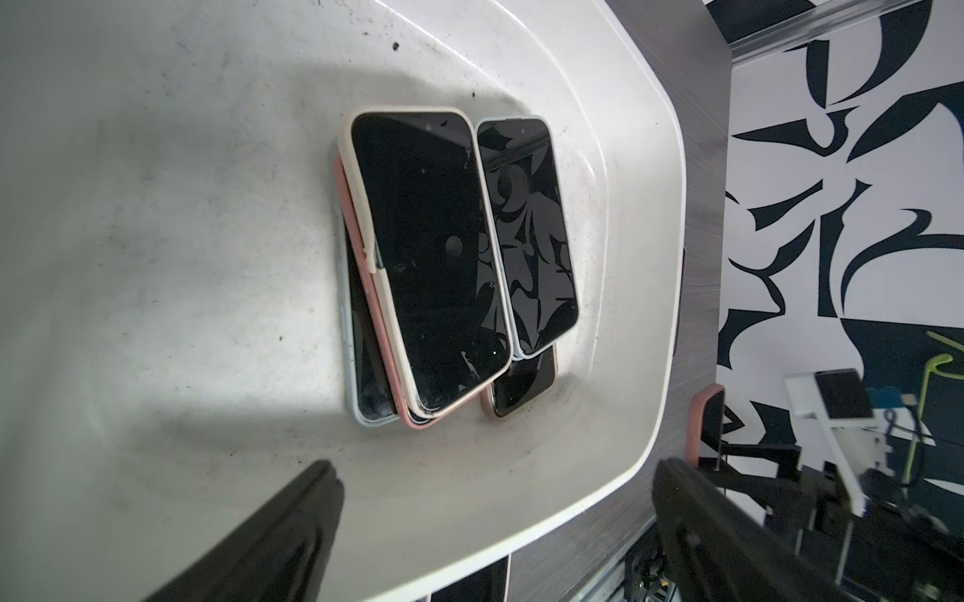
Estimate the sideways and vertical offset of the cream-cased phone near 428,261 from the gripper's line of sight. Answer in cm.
Before approaching the cream-cased phone near 428,261, the arm must first move 3.0 cm left and 2.4 cm up.

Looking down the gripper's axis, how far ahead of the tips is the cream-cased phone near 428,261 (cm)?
Along the gripper's pointing direction, the cream-cased phone near 428,261 lies ahead of the fingertips by 9.8 cm.

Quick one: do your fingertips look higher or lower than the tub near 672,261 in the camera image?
The fingertips are lower in the camera image.

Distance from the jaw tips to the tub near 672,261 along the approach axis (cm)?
Along where the gripper points, the separation between its tips and the tub near 672,261 is 19.6 cm.

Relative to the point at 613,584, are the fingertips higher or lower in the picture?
The fingertips are higher in the picture.

